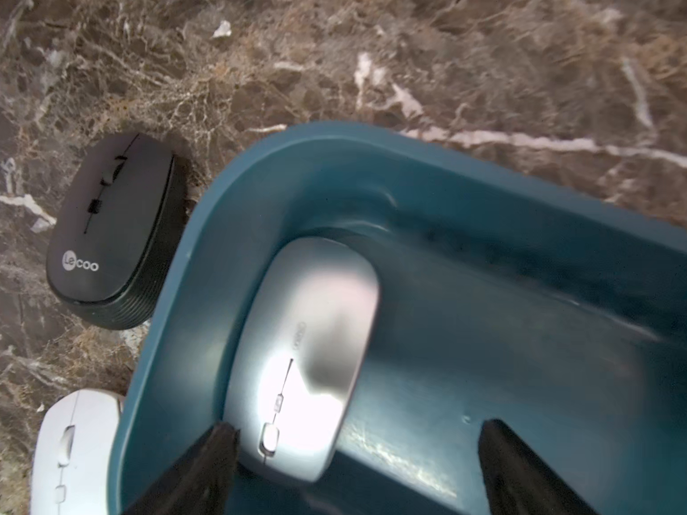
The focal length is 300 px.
[request] how far do the fingers have to go forward to get to the dark teal storage box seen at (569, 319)
Options: 0.031 m | 0.053 m | 0.018 m
[reply] 0.053 m
[request] sideways + vertical offset from gripper axis to the silver-white mouse seen at (307, 328)
Options: right by 0.021 m and up by 0.007 m | left by 0.021 m and up by 0.007 m
[reply] left by 0.021 m and up by 0.007 m
[request] Align with the black mouse seen at (119, 224): left or right?
Options: right | left
[reply] left
[request] gap between jaw tips and the white mouse seen at (81, 421)?
Options: 0.155 m | 0.097 m | 0.060 m
[reply] 0.155 m
